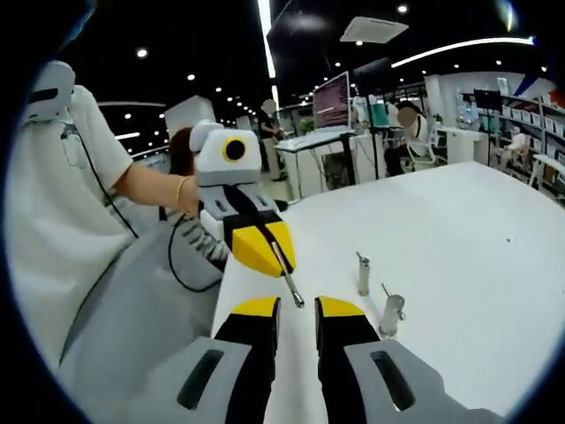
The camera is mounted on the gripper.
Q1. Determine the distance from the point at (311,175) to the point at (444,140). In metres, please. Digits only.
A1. 2.67

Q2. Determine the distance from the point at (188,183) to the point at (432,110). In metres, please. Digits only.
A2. 6.11

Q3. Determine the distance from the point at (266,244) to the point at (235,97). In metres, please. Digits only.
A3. 5.80

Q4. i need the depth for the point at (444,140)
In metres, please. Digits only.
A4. 2.30

